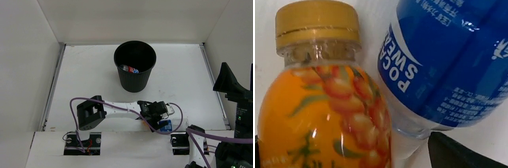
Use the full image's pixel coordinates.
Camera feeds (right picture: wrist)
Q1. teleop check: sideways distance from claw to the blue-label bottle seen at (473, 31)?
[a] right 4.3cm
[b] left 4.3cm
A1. a

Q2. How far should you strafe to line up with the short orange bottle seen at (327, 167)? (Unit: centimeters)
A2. left 0.9cm

